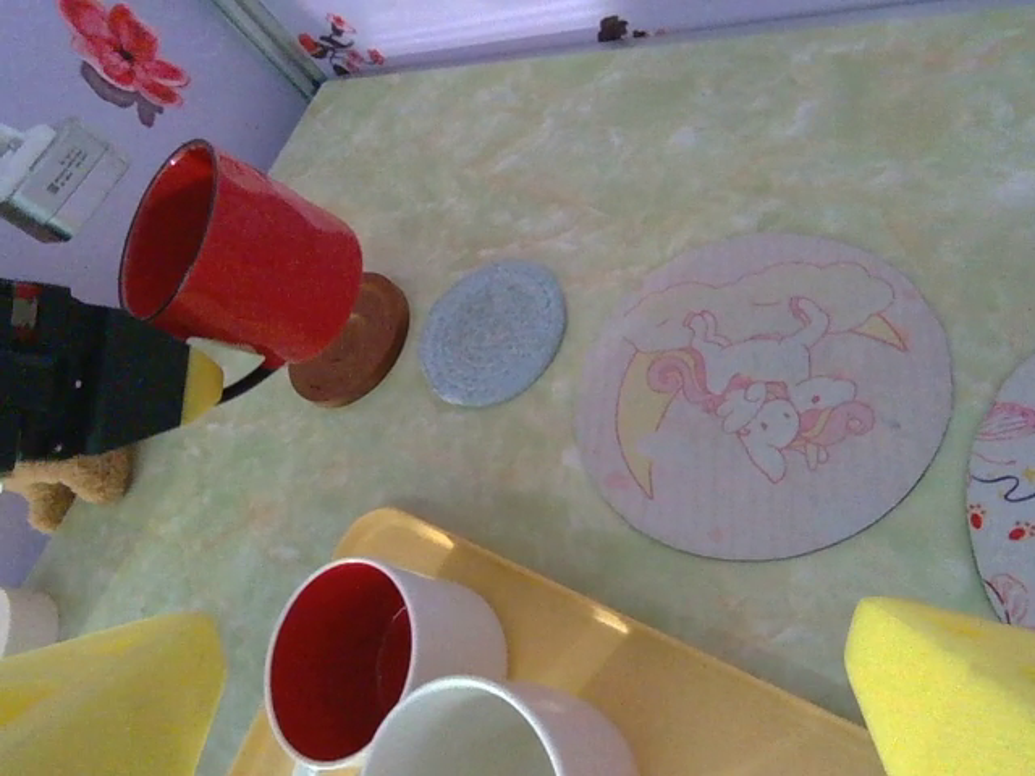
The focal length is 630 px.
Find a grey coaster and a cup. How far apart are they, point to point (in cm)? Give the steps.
Grey coaster: at (494, 332), depth ≈ 40.8 cm
Cup: at (243, 251), depth ≈ 26.9 cm
Gap in the image plane ≈ 10.4 cm
Depth gap = 40.8 - 26.9 = 13.9 cm
Total distance = sqrt(gap in the image plane^2 + depth gap^2) = sqrt(10.4^2 + 13.9^2) = 17.4 cm
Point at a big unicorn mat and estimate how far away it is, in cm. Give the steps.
Position in the image: (760, 396)
Opposite edges: (578, 397), (951, 397)
Span in pixels = 951 - 578 = 373 px
True span ≈ 17.8 cm
Depth = focal length * true span / span in pixels = 630 * 17.8 / 373 = 30.1 cm
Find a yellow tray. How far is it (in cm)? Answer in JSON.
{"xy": [696, 687], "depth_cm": 26.9}
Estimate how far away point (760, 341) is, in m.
0.32
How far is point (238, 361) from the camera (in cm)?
30.0
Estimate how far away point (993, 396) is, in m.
0.26
